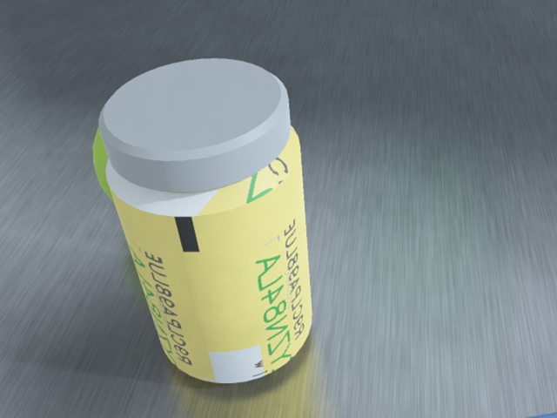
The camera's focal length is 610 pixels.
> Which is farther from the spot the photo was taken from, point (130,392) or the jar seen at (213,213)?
Point (130,392)
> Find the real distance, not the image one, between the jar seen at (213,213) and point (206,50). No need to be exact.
~31 cm
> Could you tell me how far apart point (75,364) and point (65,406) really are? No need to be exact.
~2 cm
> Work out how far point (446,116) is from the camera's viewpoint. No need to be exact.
~37 cm
